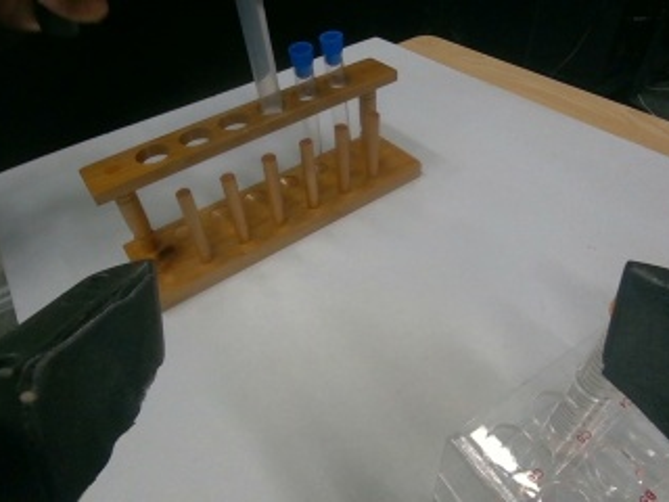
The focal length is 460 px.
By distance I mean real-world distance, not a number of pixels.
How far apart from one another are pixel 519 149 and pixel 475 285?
175 mm

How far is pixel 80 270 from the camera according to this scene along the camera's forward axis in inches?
13.52

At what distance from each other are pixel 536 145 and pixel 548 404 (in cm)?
30.7

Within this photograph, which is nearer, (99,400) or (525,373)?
(99,400)

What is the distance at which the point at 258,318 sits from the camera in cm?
29.8

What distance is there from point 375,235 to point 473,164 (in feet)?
0.415

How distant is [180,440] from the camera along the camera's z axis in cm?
24.5

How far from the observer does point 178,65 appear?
107.6 cm

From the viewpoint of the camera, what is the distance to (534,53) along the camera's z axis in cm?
143.9

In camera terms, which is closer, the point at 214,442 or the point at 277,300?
the point at 214,442

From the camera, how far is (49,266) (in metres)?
0.348

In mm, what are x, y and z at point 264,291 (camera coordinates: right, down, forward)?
(-48, 28, 316)

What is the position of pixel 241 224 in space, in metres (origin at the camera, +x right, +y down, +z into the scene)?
(-0.065, -0.018, 0.317)

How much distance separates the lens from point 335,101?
0.335 metres

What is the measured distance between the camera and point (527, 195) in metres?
0.368

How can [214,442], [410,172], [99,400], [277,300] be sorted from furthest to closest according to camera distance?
1. [410,172]
2. [277,300]
3. [214,442]
4. [99,400]

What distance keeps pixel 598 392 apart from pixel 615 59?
165.1cm
